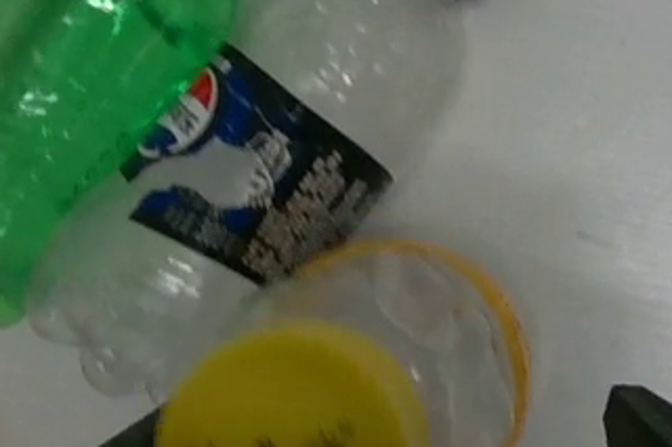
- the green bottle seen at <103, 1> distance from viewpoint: 21.1 centimetres
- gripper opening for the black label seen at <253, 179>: 4.9 centimetres
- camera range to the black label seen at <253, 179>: 18.7 centimetres
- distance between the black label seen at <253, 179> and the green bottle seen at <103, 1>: 7.0 centimetres
